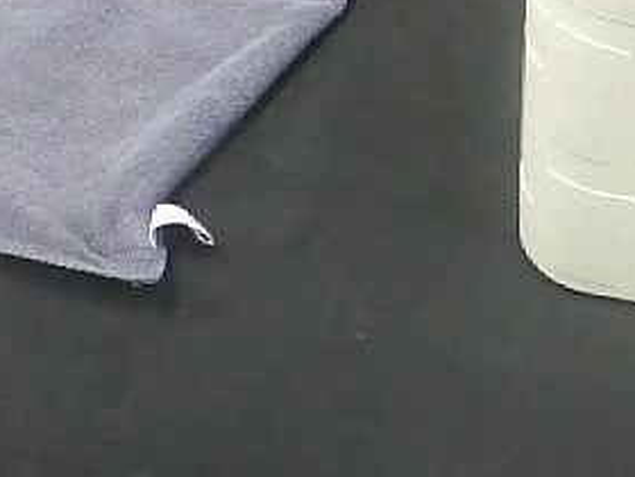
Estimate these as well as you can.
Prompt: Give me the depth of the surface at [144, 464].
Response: Maybe 408 millimeters.

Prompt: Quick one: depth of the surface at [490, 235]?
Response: Close to 472 millimeters.

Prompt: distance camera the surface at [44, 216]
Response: Roughly 480 millimeters from the viewpoint.

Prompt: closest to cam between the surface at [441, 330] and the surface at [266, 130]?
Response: It looks like the surface at [441, 330] is nearer.

